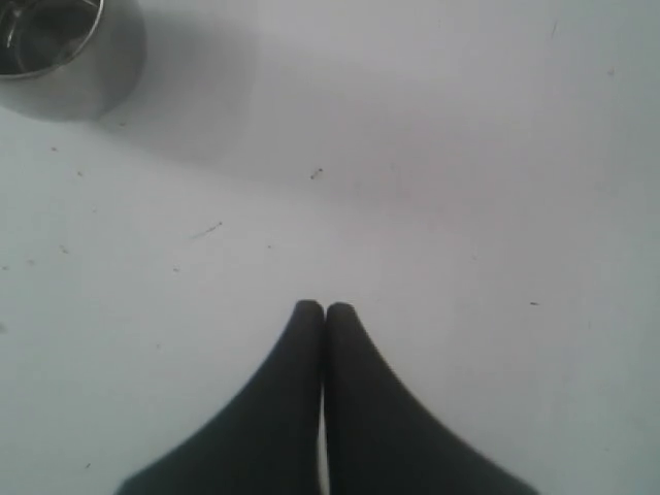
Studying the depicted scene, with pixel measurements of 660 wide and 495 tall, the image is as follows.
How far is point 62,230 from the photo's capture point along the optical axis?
263mm

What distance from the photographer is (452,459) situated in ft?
0.22

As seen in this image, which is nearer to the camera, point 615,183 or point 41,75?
point 41,75

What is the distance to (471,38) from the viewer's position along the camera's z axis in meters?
0.30

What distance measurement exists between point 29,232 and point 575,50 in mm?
327

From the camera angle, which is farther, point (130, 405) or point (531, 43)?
point (531, 43)

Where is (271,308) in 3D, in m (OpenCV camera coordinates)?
(-0.031, 0.046, 0.277)

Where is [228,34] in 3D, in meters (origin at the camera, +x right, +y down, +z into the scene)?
(-0.055, -0.105, 0.281)

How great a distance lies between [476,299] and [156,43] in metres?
0.23

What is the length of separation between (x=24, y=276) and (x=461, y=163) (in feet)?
0.80

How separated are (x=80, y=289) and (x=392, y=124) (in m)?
0.19

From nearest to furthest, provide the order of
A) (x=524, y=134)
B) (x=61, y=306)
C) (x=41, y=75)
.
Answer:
(x=41, y=75) → (x=61, y=306) → (x=524, y=134)

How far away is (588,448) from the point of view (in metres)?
0.30

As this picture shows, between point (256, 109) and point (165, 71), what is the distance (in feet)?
0.17

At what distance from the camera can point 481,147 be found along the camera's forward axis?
0.30m

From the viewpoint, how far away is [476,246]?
0.974 ft

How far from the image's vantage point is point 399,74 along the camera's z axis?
0.969 feet

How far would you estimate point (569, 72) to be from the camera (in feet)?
1.02

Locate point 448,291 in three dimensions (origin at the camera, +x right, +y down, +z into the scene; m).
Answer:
(0.069, 0.038, 0.293)

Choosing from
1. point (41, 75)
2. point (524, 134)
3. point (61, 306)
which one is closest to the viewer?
point (41, 75)

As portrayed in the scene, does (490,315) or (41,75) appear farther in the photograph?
(490,315)

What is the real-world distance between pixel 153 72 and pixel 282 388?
23.5cm

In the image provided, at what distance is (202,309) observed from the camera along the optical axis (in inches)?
10.67
